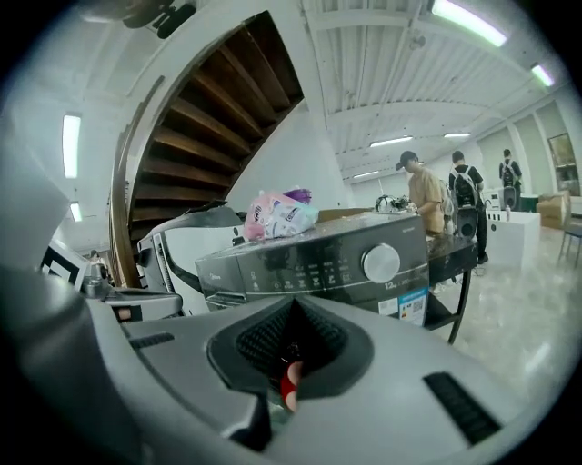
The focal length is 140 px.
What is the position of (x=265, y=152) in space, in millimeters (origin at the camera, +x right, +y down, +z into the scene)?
(-403, -1072, 1703)

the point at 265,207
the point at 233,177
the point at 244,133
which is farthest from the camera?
the point at 233,177

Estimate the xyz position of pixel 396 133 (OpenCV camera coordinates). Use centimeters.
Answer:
(263.6, -251.2, 258.3)

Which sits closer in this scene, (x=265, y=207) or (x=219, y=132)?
(x=265, y=207)

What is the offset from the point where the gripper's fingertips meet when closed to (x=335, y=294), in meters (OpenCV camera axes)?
(0.083, 0.067, 0.130)

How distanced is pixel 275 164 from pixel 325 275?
1.788 metres

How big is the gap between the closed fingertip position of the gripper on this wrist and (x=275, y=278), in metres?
0.168

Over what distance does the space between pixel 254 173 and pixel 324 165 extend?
0.953 m

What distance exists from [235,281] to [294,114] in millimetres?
2118

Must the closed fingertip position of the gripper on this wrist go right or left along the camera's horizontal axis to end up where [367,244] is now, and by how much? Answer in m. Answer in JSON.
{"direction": "right", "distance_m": 0.133}

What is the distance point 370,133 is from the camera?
8.817 ft

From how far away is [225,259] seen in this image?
306 millimetres

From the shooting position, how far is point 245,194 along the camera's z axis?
185.5cm

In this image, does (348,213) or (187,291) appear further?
(348,213)

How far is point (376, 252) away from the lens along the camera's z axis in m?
0.203

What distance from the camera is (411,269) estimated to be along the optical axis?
0.202m

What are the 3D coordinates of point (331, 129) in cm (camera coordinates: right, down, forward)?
(76.7, -210.3, 241.9)

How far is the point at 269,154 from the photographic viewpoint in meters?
1.701

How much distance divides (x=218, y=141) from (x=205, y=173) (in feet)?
1.382

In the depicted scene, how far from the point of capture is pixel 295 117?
1.556 m

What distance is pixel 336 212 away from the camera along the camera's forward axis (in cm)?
114.3

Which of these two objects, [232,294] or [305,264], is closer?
[305,264]

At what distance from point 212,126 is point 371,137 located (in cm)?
359.3

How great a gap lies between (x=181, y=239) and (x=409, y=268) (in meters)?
0.828

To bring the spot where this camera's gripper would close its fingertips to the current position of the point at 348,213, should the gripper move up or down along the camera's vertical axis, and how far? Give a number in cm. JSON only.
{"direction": "up", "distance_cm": 19.4}

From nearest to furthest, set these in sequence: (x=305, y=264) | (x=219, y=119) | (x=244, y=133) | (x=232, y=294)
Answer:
(x=305, y=264) → (x=232, y=294) → (x=219, y=119) → (x=244, y=133)

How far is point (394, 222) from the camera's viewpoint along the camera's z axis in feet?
0.679
